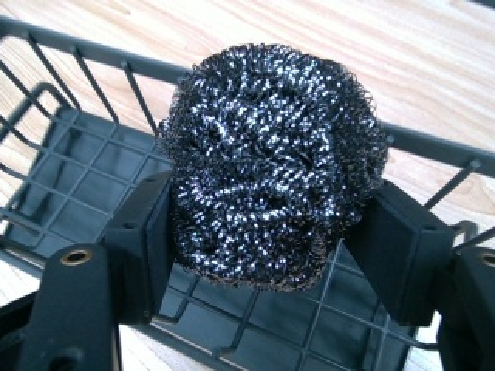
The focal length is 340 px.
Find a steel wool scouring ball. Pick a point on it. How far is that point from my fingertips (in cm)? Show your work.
Where the fingertips would meet: pixel (262, 204), depth ≈ 11.2 cm
Steel wool scouring ball: pixel (271, 136), depth ≈ 7.2 cm
Ahead = object depth - fingertip depth = 7.2 - 11.2 = -4.0 cm
Right of the fingertips ≈ -0.1 cm
Down from the fingertips ≈ -1.7 cm
Total distance = √(ahead² + right² + down²) = √((-4.0)² + (-0.1)² + (-1.7)²) = 4.3 cm
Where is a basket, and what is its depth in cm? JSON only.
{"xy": [39, 158], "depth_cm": 20.3}
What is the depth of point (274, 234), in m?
0.073
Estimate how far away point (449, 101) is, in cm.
23.7
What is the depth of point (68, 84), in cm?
27.5
